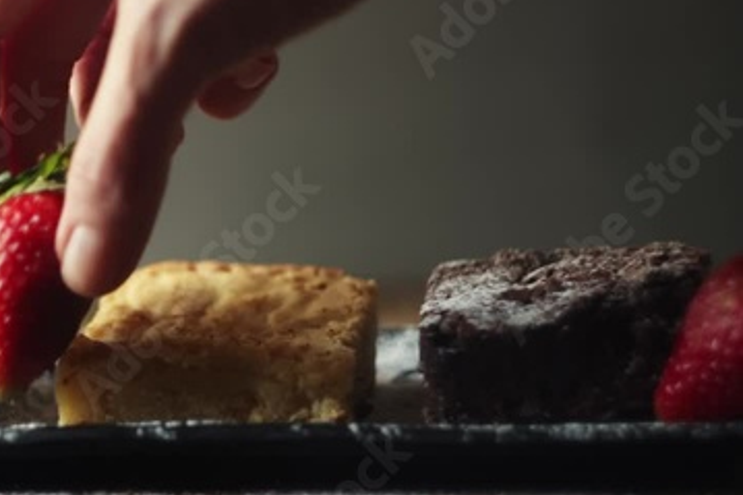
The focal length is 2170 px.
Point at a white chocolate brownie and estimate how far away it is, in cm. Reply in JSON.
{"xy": [222, 348], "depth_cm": 43.6}
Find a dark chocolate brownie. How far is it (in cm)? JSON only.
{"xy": [553, 332], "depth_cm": 42.3}
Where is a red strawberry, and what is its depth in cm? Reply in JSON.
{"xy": [13, 280], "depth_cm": 41.3}
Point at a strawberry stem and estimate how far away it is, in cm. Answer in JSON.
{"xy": [25, 183], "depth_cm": 42.5}
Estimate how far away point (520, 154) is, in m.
0.580
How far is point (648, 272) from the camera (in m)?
0.429
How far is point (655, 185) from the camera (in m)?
0.578
